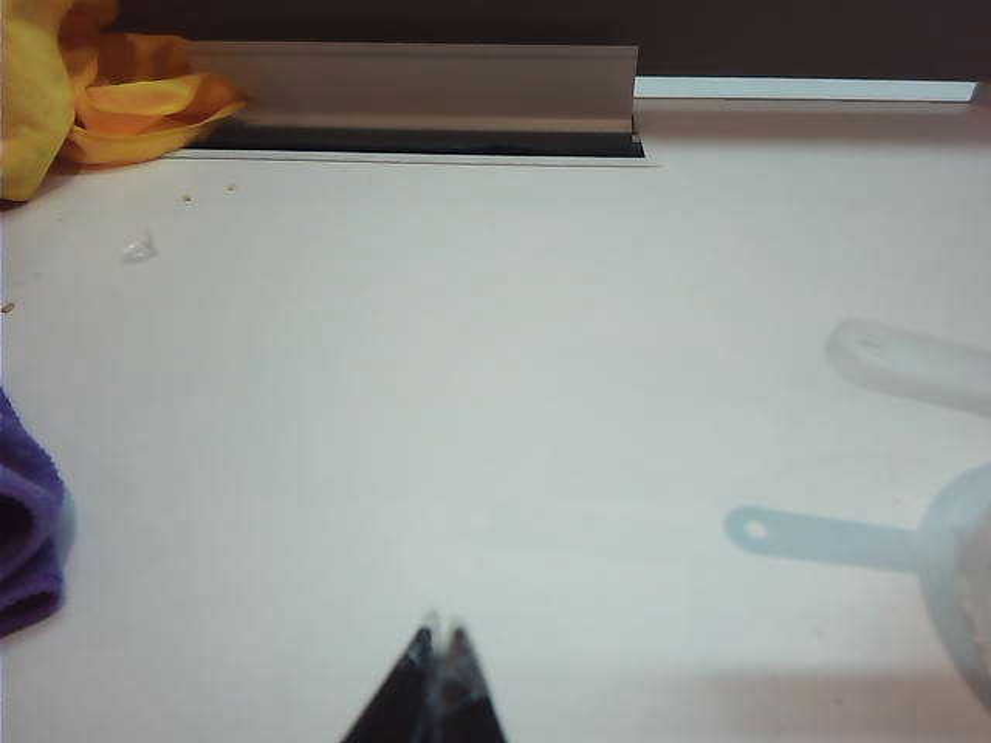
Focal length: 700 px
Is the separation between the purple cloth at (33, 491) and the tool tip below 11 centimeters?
Nope.
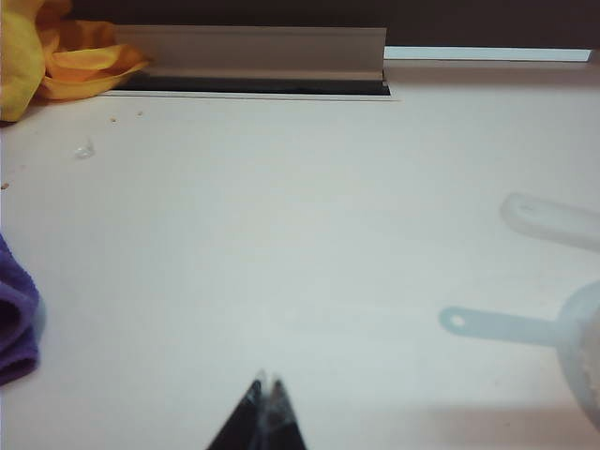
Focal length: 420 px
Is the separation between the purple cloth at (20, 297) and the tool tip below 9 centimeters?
Nope.
